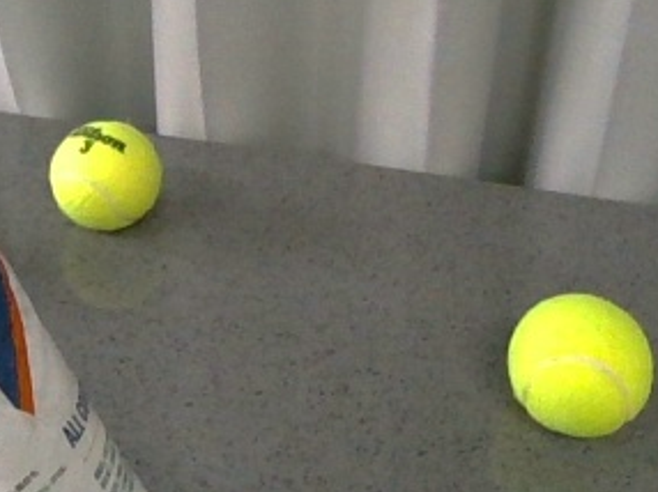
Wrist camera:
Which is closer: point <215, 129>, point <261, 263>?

Point <261, 263>.

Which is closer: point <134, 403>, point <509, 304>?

Point <134, 403>.

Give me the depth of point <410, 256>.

58.8 cm.

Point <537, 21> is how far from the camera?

61.4 cm.

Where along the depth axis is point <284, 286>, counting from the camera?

55.8 cm.

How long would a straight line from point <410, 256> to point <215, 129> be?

18.8 cm.

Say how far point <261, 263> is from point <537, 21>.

24.7 cm.

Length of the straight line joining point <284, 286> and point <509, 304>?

13.4 cm.

